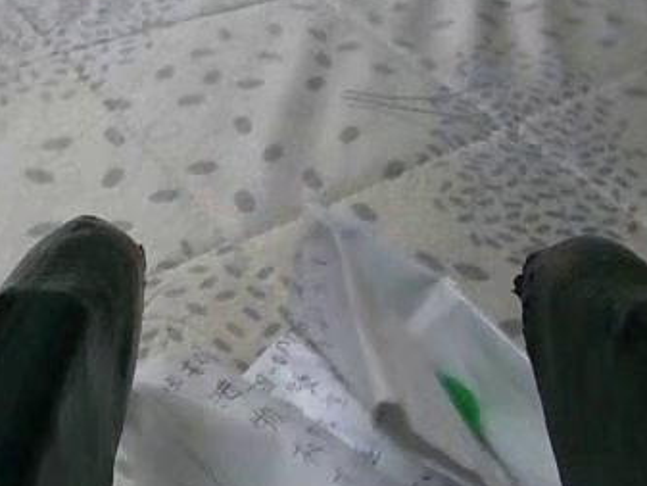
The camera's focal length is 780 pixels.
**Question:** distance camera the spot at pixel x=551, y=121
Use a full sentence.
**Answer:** The depth of the spot at pixel x=551, y=121 is 26.5 centimetres.

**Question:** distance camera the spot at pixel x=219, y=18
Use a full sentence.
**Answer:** The depth of the spot at pixel x=219, y=18 is 28.6 centimetres.

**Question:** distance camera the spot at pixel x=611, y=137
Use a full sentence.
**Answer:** The depth of the spot at pixel x=611, y=137 is 26.3 centimetres.

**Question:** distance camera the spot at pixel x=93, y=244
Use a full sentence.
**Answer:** The depth of the spot at pixel x=93, y=244 is 9.4 centimetres.

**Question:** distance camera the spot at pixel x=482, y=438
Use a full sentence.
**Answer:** The depth of the spot at pixel x=482, y=438 is 16.7 centimetres.

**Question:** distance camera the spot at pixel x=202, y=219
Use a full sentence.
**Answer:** The depth of the spot at pixel x=202, y=219 is 21.1 centimetres.

